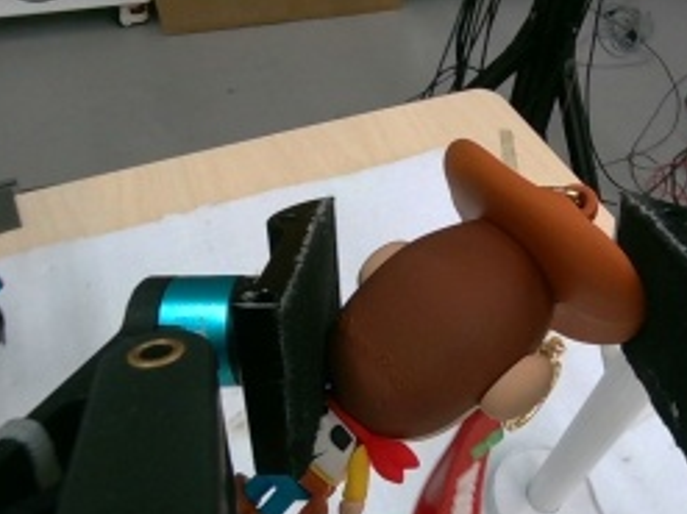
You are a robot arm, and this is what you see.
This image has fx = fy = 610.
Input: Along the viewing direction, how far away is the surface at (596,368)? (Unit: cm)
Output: Its depth is about 37.7 centimeters.
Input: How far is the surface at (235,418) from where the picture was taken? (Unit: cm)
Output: Roughly 35.8 centimeters.
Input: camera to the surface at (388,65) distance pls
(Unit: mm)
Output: It's about 1781 millimeters away.
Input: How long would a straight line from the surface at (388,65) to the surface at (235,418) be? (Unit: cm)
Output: About 157.8 centimeters.
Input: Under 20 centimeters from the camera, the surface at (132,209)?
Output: no
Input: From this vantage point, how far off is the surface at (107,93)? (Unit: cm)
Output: 166.5 centimeters from the camera.
